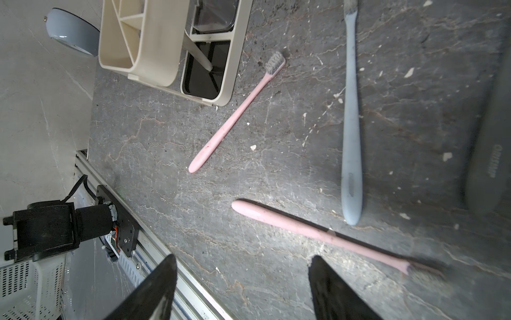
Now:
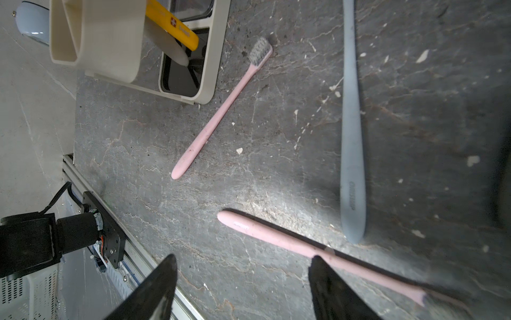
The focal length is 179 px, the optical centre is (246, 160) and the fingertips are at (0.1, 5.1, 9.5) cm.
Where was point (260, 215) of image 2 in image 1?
[270, 204]
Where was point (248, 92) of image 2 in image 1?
[262, 97]
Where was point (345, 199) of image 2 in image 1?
[345, 188]
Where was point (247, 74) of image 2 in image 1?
[262, 81]
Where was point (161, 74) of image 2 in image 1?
[183, 78]
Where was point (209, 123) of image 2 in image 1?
[226, 123]
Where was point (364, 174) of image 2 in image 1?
[361, 167]
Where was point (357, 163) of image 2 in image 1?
[355, 157]
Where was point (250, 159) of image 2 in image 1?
[263, 155]
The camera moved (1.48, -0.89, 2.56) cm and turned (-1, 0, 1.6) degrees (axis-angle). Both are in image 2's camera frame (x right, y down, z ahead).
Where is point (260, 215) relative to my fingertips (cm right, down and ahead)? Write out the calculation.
In image 1: (270, 204)
Lens distortion: small
Corrected for the turn = (270, 204) rotated by (1, 0, -1.6) degrees = (271, 200)
Parallax in y = 200 − 215 = -15 px
Pixels from centre = 200 − 160 = 40 px
Depth = (focal length × move down − pixels from centre × move ahead) ÷ parallax = (179 × (-0.89) − 40 × 2.56) ÷ (-15) = (-159.31 − 102.4) ÷ (-15) = -261.71 ÷ (-15) = 17.4 cm
Right of the camera ≈ 1.4 cm
Down from the camera ≈ 5.0 cm
From the fingertips = (right, down, depth) − fingertips = (1.4, 5.0, 17.4) − (0.1, 5.1, 9.5) = (1.3, -0.1, 7.9) cm
Is that point where the fingertips would close? no
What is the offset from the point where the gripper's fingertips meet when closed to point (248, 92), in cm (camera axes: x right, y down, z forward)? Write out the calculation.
In image 1: (262, 97)
Lens distortion: small, but non-square pixels can throw off triangulation
Depth ≈ 17.6 cm
Right of the camera ≈ 0.2 cm
Down from the camera ≈ -6.2 cm
From the fingertips = (right, down, depth) − fingertips = (0.2, -6.2, 17.6) − (0.1, 5.1, 9.5) = (0.1, -11.3, 8.1) cm
Is that point where the fingertips would close? no
